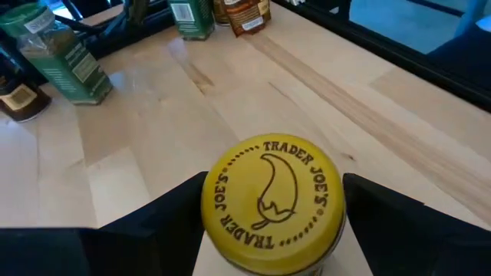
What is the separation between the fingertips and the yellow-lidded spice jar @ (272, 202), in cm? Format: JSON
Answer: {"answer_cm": 3.2}
